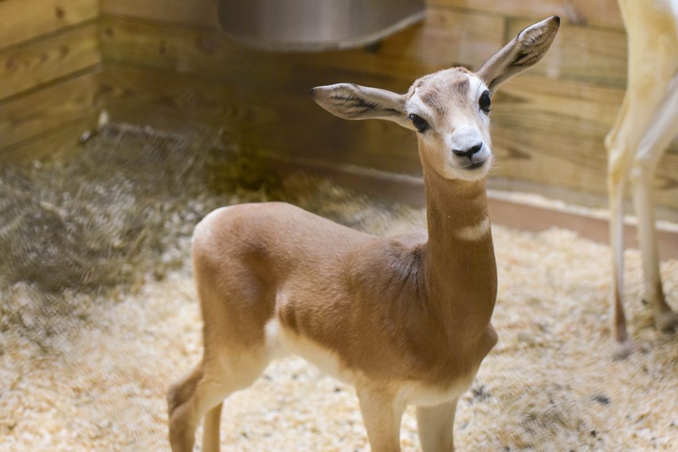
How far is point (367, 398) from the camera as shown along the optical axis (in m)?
1.53

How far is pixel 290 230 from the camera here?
5.40 ft

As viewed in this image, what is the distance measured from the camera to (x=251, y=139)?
3174 millimetres

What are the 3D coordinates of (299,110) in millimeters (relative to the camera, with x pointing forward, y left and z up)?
(3184, 157, 458)

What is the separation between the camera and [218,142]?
10.3ft

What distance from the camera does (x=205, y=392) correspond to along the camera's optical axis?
173 cm

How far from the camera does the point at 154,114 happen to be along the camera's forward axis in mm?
3352

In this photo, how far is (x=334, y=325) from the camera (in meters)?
1.55

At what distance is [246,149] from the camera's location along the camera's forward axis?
10.3 ft

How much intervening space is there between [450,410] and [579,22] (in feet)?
5.55

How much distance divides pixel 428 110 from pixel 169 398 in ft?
2.99

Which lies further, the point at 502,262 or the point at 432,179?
the point at 502,262

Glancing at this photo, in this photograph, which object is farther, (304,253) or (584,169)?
(584,169)

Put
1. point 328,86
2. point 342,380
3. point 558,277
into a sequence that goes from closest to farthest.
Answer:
point 328,86 → point 342,380 → point 558,277

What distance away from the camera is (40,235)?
2445mm

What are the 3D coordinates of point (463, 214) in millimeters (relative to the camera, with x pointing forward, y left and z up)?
(1399, -217, 21)

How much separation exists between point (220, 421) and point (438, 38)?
167cm

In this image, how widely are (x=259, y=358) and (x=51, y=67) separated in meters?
2.04

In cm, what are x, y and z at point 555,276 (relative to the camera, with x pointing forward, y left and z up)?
(267, -72, -17)

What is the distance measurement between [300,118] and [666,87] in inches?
57.5

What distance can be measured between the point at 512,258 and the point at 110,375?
1.37 m

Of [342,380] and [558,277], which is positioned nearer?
[342,380]

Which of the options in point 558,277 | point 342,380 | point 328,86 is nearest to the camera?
point 328,86
